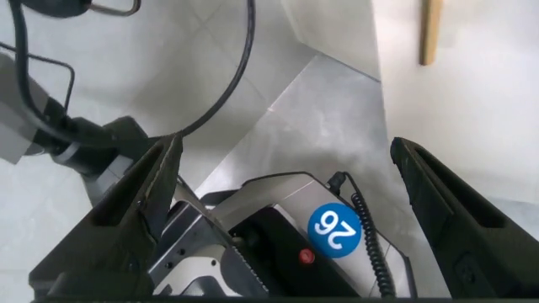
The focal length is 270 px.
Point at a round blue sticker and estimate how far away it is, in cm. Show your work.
Location: (333, 231)
Opposite edges: (315, 210), (354, 249)
Size in the image = sqrt((354 - 315)^2 + (249 - 210)^2) = 55 px
True size ≈ 9.6 cm
Depth = focal length * true size / size in the image = 270 * 9.6 / 55 = 47.1 cm
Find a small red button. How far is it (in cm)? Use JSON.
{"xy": [306, 252], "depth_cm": 50.2}
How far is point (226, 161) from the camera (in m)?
1.011
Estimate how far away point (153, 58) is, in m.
0.650
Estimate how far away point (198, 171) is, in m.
0.970
